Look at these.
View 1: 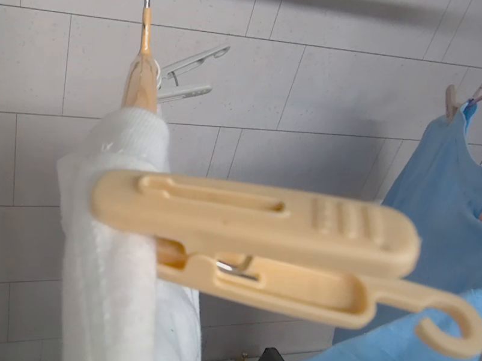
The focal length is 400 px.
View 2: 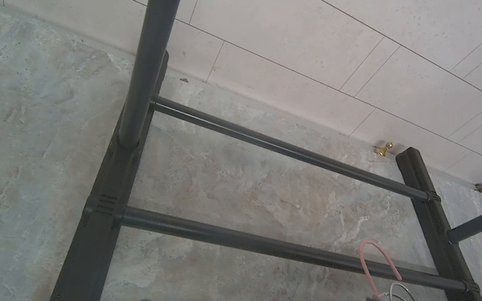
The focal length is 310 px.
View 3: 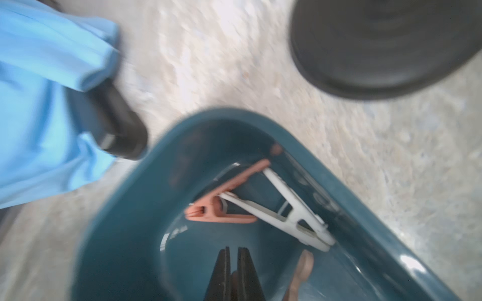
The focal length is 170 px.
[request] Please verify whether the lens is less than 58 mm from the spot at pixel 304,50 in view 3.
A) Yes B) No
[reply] B
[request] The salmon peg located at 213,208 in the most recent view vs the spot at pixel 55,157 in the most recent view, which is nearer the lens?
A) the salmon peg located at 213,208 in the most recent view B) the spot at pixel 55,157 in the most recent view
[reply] A
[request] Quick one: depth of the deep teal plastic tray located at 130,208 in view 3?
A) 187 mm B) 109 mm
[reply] B
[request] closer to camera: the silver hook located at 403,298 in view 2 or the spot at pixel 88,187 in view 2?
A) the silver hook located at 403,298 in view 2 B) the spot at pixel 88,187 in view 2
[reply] B
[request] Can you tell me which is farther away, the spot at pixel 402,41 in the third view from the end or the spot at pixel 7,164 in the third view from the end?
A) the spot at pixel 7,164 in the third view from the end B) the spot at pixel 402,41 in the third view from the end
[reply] B
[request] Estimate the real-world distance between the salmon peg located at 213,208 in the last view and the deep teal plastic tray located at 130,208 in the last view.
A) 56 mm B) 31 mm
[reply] A
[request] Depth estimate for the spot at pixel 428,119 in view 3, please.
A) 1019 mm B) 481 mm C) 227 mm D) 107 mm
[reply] D
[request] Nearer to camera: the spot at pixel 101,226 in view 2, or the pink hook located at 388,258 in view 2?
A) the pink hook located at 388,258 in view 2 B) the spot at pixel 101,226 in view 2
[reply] B
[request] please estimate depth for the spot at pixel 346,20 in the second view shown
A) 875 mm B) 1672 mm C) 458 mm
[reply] C
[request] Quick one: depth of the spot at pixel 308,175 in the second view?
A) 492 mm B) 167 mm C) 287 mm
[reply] A
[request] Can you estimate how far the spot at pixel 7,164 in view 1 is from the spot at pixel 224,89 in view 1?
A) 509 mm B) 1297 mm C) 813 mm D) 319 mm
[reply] D
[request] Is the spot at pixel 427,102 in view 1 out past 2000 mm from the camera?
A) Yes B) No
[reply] B
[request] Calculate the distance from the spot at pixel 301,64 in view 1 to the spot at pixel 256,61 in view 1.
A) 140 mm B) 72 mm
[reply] B
